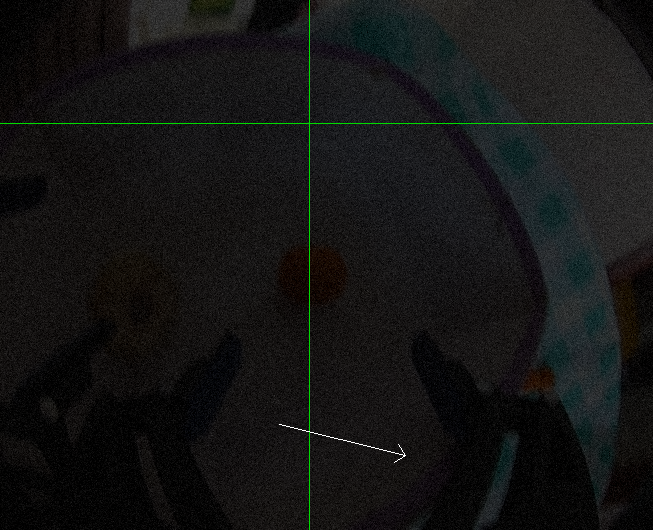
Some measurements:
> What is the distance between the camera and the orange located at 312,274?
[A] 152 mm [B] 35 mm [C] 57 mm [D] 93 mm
[A] 152 mm
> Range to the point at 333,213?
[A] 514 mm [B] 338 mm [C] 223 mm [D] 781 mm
[C] 223 mm
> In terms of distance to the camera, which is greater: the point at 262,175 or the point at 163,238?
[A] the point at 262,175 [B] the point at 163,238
[A] the point at 262,175
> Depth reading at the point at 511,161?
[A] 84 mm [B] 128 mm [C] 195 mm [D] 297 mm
[D] 297 mm
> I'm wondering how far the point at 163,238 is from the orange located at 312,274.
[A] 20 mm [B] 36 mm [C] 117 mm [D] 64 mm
[C] 117 mm
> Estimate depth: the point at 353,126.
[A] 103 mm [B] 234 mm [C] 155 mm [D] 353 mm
[B] 234 mm
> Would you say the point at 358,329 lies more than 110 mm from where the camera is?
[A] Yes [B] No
[A] Yes
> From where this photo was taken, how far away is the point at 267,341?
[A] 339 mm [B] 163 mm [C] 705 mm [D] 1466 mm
[B] 163 mm
